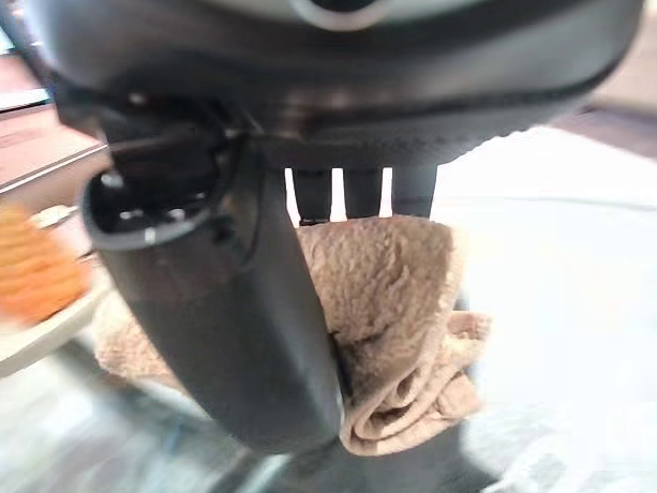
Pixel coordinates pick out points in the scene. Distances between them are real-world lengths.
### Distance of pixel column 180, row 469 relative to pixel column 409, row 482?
111 mm

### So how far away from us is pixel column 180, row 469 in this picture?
150 mm

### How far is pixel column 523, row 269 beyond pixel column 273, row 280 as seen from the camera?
112 mm

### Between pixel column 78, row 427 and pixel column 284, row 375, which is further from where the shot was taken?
Pixel column 78, row 427

